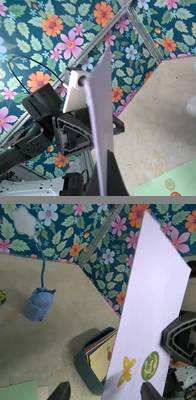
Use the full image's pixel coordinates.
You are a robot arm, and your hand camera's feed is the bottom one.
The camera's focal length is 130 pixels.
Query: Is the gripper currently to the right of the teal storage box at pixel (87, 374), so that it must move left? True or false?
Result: true
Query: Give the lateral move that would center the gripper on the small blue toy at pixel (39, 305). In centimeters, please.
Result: 19 centimeters left
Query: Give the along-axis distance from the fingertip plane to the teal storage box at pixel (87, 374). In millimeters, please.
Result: about 190 millimeters
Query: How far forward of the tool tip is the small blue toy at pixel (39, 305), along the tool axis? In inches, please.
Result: about 11 inches
